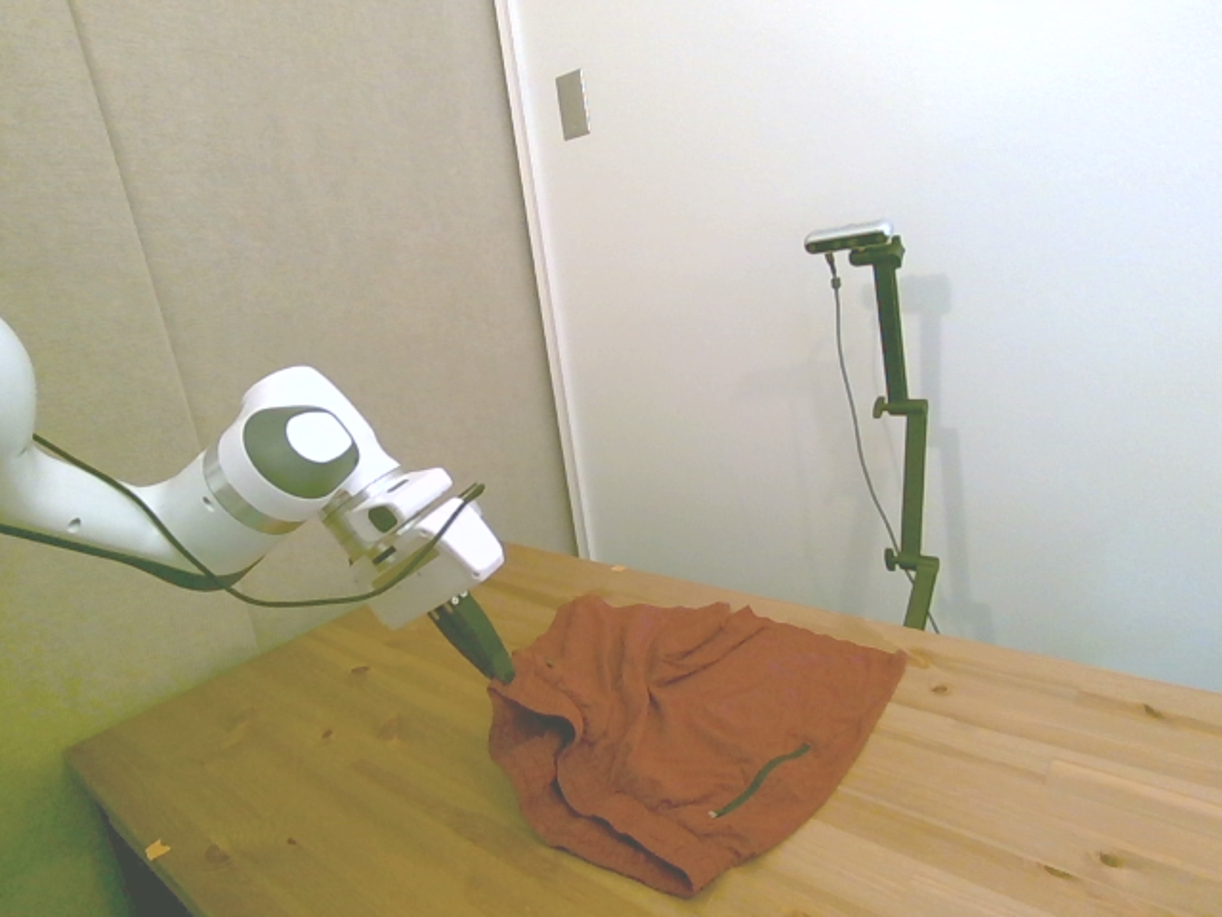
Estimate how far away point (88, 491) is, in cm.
55.6
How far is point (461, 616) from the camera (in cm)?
69.7
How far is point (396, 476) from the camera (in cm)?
68.7
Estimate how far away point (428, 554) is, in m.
0.668
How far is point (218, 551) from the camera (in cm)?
60.0
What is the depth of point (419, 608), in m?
0.718
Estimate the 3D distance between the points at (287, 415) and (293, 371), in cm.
8.8
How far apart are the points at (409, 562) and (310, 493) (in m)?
0.133
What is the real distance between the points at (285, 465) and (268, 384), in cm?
11.4
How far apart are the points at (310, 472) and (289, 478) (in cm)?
1.6
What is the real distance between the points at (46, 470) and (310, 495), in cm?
17.3
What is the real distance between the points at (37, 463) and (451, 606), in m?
0.333
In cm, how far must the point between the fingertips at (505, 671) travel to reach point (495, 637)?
3.6
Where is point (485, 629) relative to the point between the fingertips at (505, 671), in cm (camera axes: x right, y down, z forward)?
-1.6, -4.3, -1.3
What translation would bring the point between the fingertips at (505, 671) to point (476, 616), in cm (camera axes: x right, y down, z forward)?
-2.4, -5.7, -1.7
